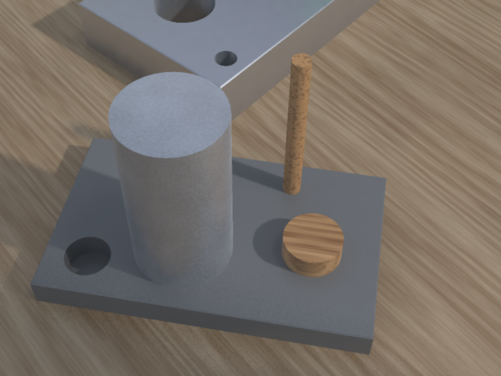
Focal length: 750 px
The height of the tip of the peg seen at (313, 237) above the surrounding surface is 9 millimeters.
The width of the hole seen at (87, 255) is 17 millimeters.
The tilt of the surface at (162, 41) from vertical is 90 deg.
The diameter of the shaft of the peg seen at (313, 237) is 21 millimeters.
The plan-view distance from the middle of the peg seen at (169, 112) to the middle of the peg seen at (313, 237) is 46 millimeters.
